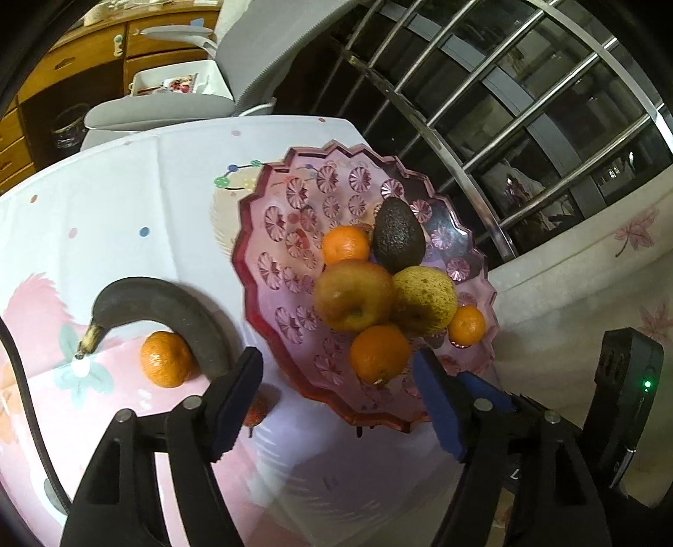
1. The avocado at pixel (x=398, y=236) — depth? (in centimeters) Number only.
24.2
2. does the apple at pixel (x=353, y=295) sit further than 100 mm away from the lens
yep
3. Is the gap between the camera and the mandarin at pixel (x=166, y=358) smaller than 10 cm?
nope
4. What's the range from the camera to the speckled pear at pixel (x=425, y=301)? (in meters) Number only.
0.212
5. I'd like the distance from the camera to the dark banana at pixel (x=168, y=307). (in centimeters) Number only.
15.9
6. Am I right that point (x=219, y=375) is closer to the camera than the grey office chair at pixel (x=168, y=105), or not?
yep
